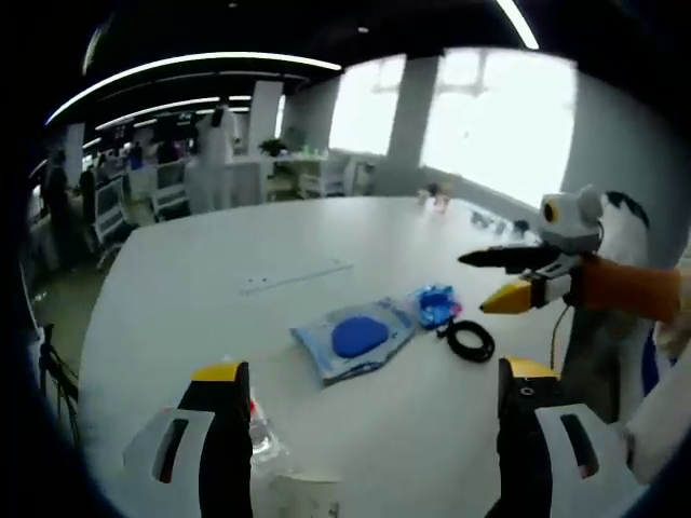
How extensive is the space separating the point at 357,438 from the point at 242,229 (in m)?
0.706

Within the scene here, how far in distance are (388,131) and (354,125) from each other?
0.828 m

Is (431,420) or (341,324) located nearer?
(431,420)

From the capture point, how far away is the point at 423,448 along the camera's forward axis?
0.744ft

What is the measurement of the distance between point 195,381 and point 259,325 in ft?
1.081

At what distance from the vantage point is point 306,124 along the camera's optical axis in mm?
4510

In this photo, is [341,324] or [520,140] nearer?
[341,324]

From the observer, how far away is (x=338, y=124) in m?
3.713

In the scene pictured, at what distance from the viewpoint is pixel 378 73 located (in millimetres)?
2712

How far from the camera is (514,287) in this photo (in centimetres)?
15.5

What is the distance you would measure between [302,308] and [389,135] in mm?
3222

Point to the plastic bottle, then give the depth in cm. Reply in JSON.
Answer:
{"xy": [258, 422], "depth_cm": 18.6}

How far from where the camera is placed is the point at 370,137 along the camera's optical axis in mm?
3203

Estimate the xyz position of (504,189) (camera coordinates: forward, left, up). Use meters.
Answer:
(1.963, -1.418, 0.794)

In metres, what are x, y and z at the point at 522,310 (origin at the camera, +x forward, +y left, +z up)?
(0.156, -0.128, -0.036)

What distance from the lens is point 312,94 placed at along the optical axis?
13.423 feet

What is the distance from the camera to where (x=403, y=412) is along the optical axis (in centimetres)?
27.6

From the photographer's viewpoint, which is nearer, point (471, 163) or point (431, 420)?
point (431, 420)
